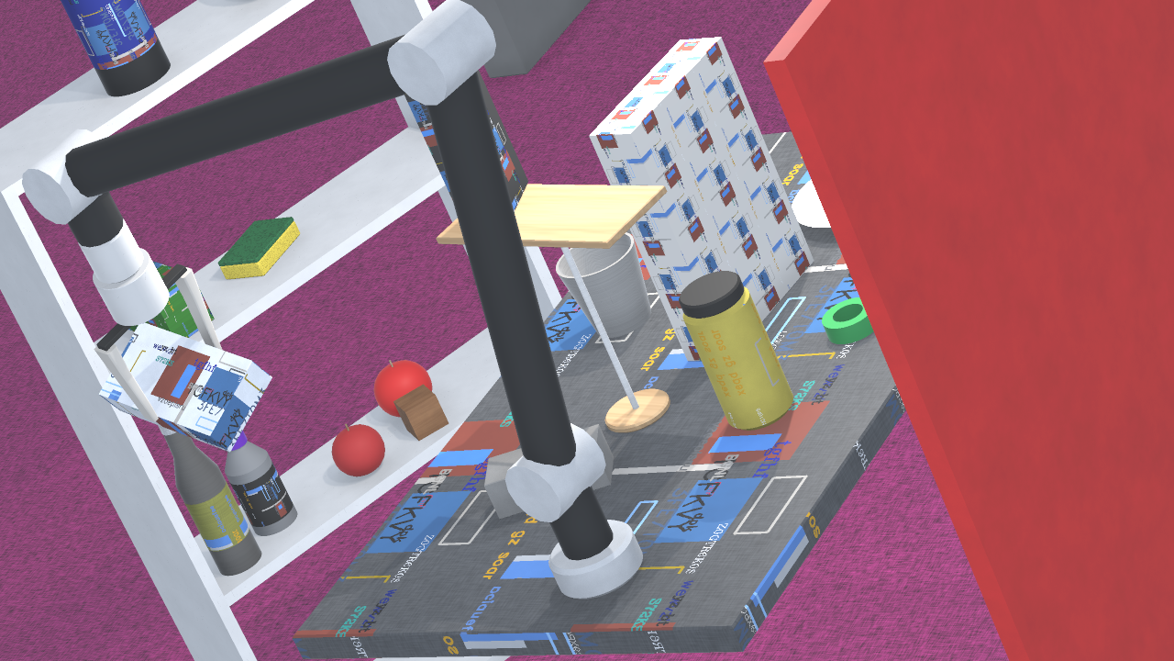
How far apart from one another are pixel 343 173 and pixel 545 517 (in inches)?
67.62

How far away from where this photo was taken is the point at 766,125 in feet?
21.727

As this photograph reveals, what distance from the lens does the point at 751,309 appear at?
12.834 feet

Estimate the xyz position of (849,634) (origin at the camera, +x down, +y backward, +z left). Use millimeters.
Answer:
(391, -5227, -338)

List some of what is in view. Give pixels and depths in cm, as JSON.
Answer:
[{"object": "jar", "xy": [736, 351], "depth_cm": 390.9}]

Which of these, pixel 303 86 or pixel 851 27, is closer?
pixel 851 27

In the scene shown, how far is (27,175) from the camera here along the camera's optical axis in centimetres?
390.1

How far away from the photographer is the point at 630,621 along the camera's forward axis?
374.1 cm

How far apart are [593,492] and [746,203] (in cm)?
45.7

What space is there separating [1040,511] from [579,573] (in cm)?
47.9

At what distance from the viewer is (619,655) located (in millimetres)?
5398

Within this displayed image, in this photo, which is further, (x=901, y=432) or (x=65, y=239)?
(x=65, y=239)

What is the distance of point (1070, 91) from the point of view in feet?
11.895

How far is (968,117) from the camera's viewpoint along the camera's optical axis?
136.70 inches

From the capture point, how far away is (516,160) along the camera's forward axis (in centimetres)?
402.9

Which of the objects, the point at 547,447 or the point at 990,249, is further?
the point at 547,447

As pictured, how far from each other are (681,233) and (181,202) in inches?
131.87

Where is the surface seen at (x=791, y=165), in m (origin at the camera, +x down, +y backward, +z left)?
(-0.179, -4.425, -0.222)
